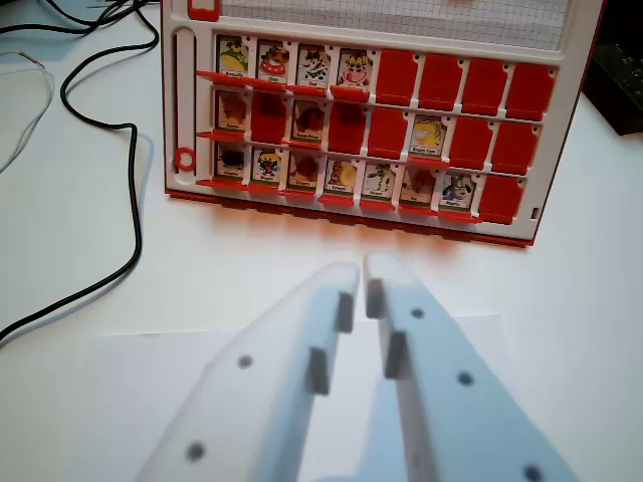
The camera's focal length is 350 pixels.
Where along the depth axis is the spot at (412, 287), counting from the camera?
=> 90 mm.
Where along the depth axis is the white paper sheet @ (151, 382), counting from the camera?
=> 229 mm.
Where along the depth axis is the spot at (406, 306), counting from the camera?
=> 82 mm.
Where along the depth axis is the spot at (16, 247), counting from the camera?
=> 277 mm.
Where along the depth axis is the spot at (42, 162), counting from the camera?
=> 322 mm.
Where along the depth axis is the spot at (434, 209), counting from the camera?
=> 279 mm.
